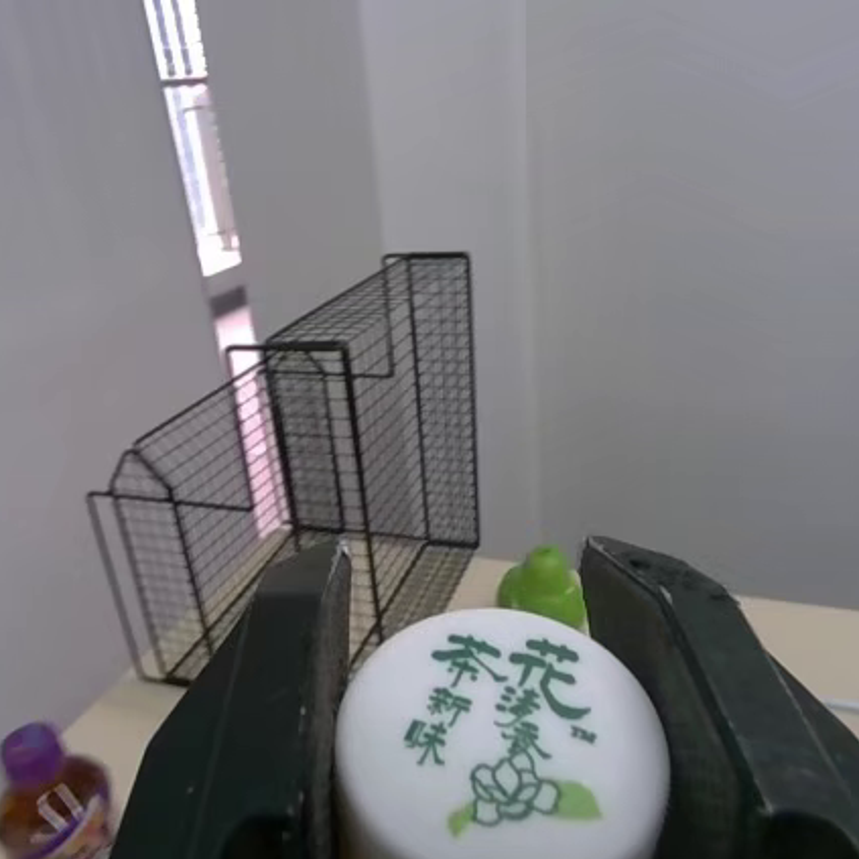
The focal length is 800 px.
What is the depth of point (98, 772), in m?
0.42
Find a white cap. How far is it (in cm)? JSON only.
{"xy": [502, 750], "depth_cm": 7.0}
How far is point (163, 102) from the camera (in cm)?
75.0
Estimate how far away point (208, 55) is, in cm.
75.4
